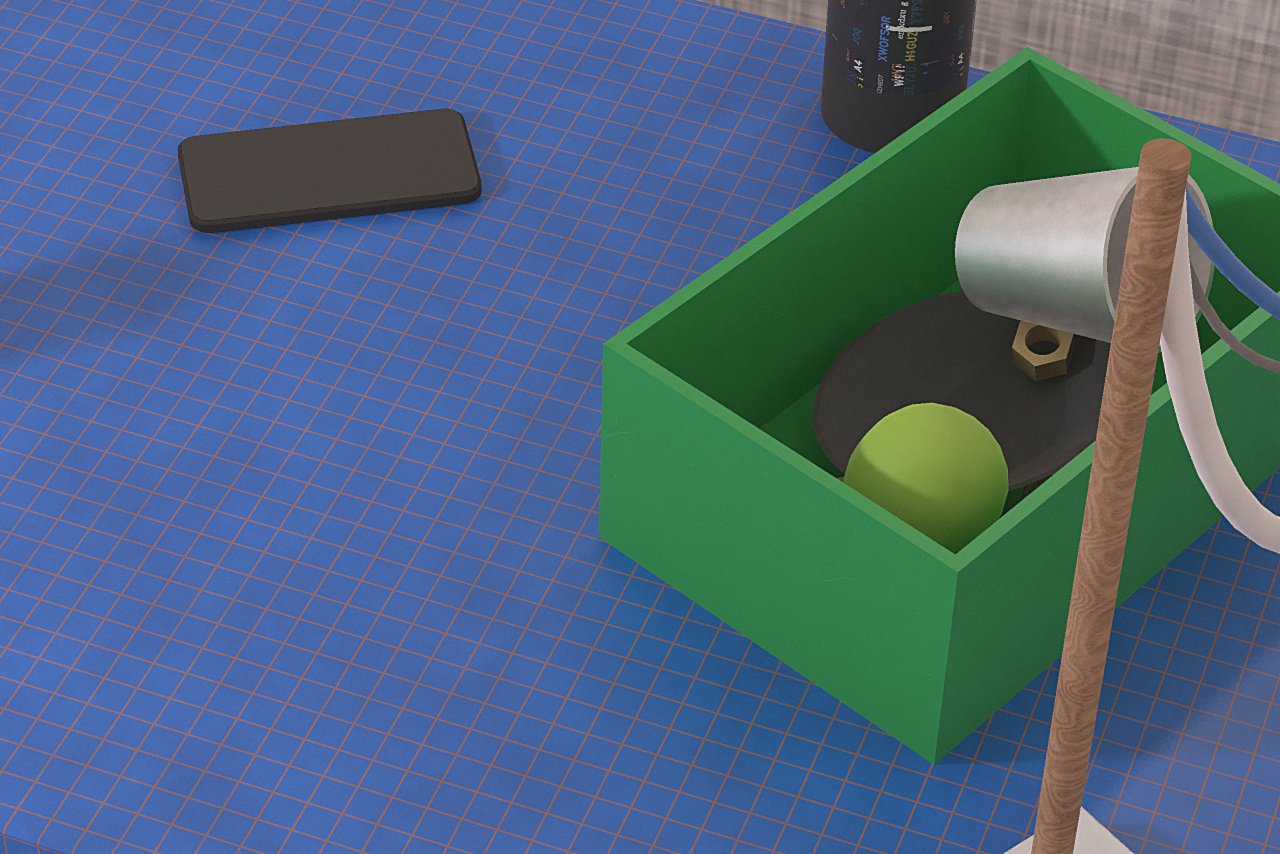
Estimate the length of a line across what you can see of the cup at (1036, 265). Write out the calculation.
Physical span ~ 6.6 cm
Edges: (1028, 321), (1051, 178)
Span in pixels = sqrt((1051 - 1028)**2 + (321 - 178)**2) = 145 px
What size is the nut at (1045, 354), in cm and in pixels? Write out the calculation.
Physical span ~ 2.7 cm
Edges: (1012, 346), (1069, 361)
Span in pixels = sqrt((1069 - 1012)**2 + (361 - 346)**2) = 59 px
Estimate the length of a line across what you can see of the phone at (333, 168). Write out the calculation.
Physical span ~ 14.9 cm
Edges: (183, 186), (473, 153)
Span in pixels = sqrt((473 - 183)**2 + (186 - 153)**2) = 292 px
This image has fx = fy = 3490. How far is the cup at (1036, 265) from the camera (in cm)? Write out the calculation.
Depth = focal length * physical span / span in pixels = 3490 * 6.6 / 145 = 158.9 cm
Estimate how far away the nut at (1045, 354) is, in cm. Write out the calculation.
Depth = focal length * physical span / span in pixels = 3490 * 2.7 / 59 = 159.7 cm
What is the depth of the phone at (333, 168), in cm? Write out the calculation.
Depth = focal length * physical span / span in pixels = 3490 * 14.9 / 292 = 178.1 cm
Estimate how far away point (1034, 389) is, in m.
1.625
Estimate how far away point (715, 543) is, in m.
1.545
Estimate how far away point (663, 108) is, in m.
1.842
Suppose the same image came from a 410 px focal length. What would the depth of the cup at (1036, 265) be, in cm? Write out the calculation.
Depth = focal length * physical span / span in pixels = 410 * 6.6 / 145 = 18.7 cm
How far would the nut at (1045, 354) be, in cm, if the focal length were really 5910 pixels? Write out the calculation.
Depth = focal length * physical span / span in pixels = 5910 * 2.7 / 59 = 270.5 cm
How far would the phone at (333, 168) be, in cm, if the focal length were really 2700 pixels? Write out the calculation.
Depth = focal length * physical span / span in pixels = 2700 * 14.9 / 292 = 137.8 cm
